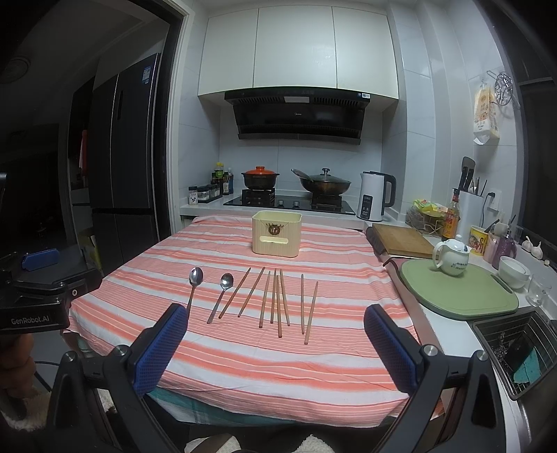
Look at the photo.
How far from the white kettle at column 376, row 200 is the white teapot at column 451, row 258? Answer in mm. 581 mm.
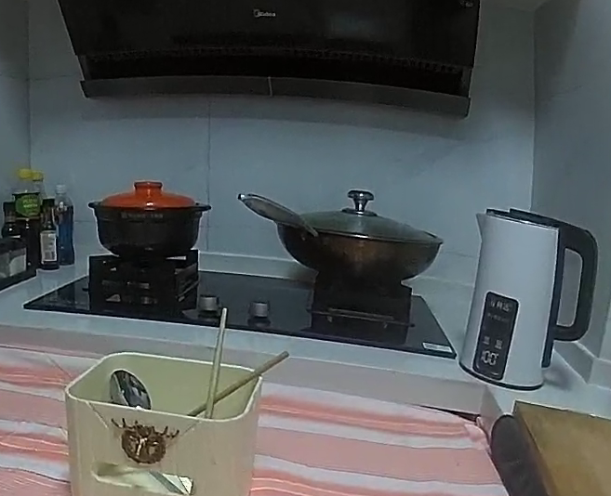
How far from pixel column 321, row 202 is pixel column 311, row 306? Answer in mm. 380 mm.
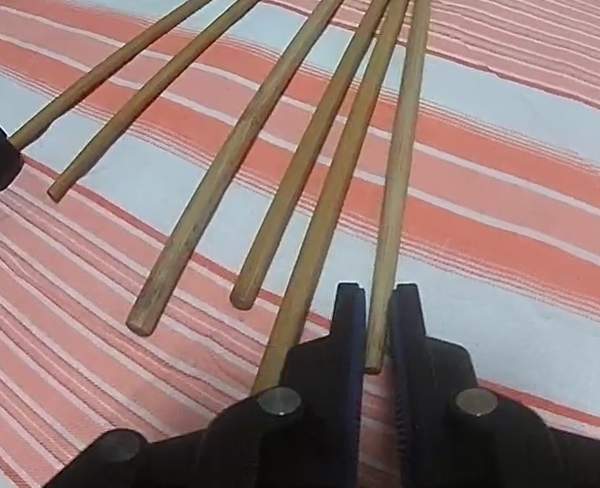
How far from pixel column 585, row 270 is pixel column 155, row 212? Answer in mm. 123 mm.
